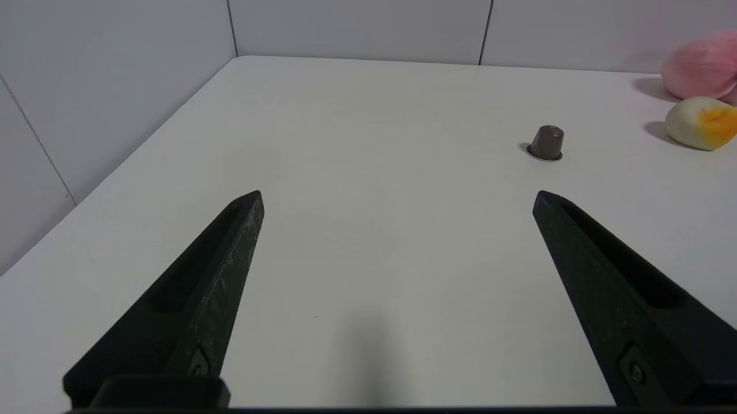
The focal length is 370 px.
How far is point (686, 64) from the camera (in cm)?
49.2
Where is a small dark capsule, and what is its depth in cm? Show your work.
Location: (546, 144)
Opposite edges: (543, 160), (546, 124)
Size in pixels = √((546 - 543)² + (160 - 124)²) = 36 px
Actual size ≈ 3.7 cm
Depth = focal length · actual size / size in pixels = 370 · 3.7 / 36 = 38.0 cm
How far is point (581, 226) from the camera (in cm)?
10.4
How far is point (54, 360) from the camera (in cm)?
21.9
